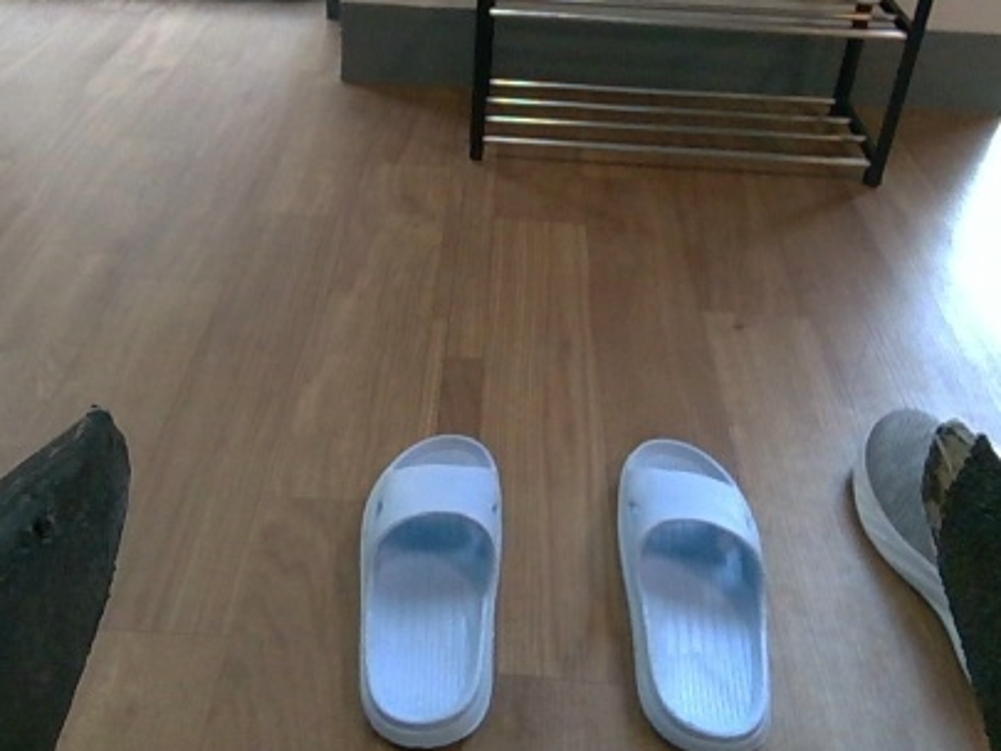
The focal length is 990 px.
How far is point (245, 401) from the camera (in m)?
0.849
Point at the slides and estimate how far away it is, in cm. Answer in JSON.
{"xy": [436, 581], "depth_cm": 67.1}
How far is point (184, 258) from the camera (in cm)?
104.2
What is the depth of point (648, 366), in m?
0.894
